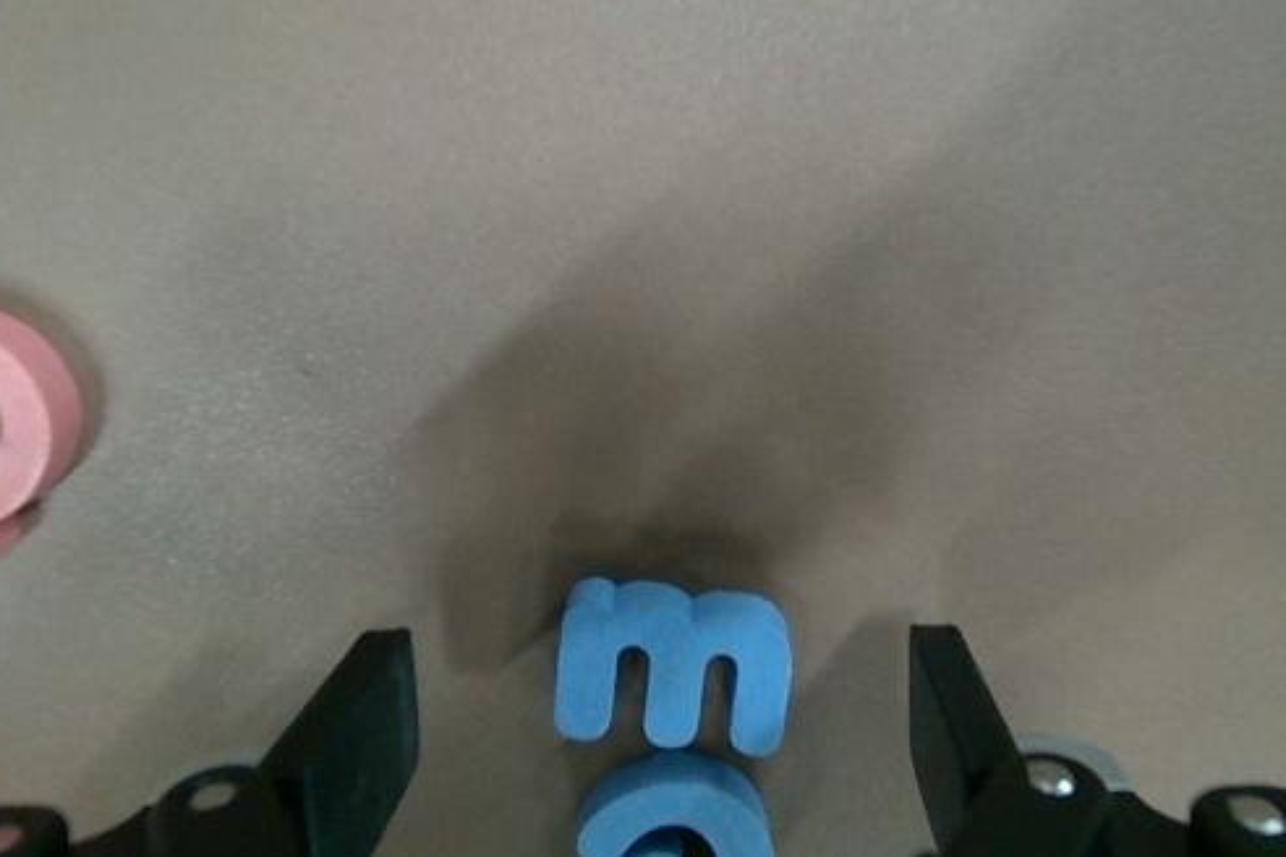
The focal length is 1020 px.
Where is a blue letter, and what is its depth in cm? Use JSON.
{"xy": [683, 633], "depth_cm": 15.5}
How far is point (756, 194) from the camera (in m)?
0.151
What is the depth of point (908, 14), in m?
0.147
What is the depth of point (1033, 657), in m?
0.166
